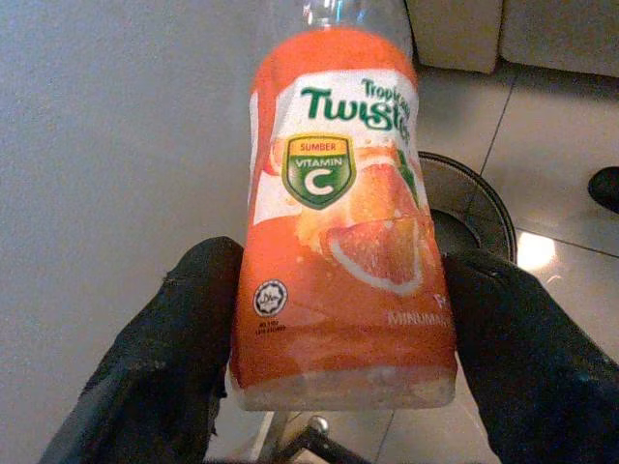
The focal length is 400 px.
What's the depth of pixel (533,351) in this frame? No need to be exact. 0.07m
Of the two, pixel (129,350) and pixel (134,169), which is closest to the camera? pixel (129,350)
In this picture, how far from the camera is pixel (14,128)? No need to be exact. 0.21m
